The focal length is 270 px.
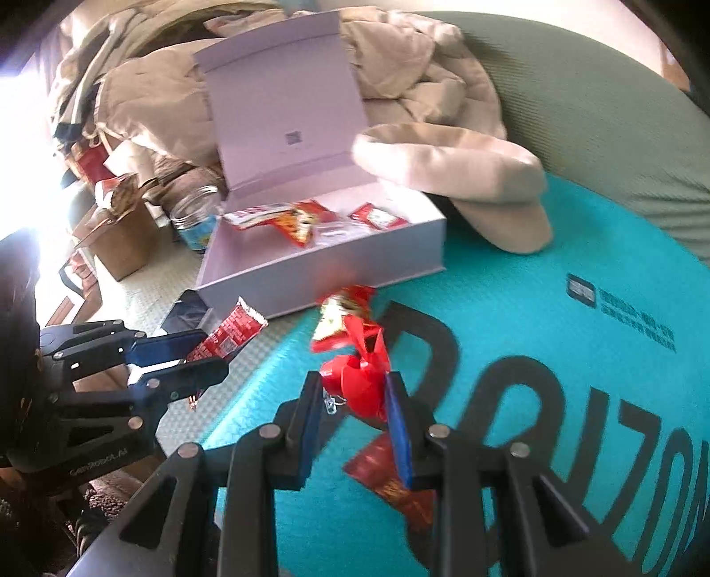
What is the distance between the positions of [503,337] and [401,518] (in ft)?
0.52

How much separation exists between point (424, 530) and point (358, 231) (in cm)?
28.1

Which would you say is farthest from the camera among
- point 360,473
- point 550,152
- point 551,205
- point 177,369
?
point 550,152

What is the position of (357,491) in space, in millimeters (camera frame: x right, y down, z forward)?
(3, 119, 147)

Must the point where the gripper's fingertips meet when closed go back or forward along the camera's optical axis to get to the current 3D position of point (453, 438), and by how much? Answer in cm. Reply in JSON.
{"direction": "back", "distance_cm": 5.6}

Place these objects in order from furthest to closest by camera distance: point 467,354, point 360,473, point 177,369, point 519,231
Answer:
point 519,231
point 467,354
point 360,473
point 177,369

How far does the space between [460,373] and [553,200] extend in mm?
331

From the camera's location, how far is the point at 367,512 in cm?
13.7

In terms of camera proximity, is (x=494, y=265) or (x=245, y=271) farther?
(x=494, y=265)

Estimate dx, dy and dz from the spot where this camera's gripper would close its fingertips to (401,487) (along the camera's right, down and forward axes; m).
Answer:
(0.029, 0.072, 0.008)

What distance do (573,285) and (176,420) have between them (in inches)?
16.24

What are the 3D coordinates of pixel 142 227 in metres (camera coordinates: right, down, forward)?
(-0.387, -0.148, 0.377)

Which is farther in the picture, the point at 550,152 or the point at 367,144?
the point at 550,152

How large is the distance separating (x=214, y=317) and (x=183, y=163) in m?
0.33

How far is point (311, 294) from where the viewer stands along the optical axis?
0.786ft

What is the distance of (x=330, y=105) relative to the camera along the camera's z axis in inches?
12.39

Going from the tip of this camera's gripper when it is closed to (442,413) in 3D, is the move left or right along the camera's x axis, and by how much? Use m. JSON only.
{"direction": "right", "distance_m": 0.062}

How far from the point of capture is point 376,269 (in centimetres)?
23.5

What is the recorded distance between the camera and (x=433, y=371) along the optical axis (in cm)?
19.4

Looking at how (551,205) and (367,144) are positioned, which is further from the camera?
(551,205)

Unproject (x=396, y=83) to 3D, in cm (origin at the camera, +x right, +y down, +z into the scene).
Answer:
(7.3, -37.5, 34.0)

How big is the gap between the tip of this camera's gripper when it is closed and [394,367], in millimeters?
80

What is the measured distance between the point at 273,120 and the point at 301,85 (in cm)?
7.1

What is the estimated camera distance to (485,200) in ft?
0.70

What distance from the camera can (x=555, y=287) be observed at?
217mm

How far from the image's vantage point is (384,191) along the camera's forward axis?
0.36m

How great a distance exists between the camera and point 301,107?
12.24 inches
